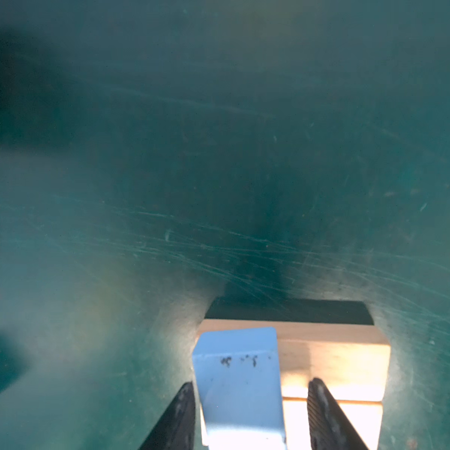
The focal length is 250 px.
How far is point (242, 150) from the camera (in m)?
0.10
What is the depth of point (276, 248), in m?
0.10
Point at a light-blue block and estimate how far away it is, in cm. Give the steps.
Pixel: (239, 385)
Opposite edges: (198, 395), (280, 387)
Apparent span = √((280 − 198)² + (395 − 387)²) = 82 px
Real span ≈ 2.7 cm
Distance from the camera = focal length × real span ÷ apparent span = 250 × 2.7 ÷ 82 = 8.2 cm
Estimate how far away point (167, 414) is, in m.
0.08
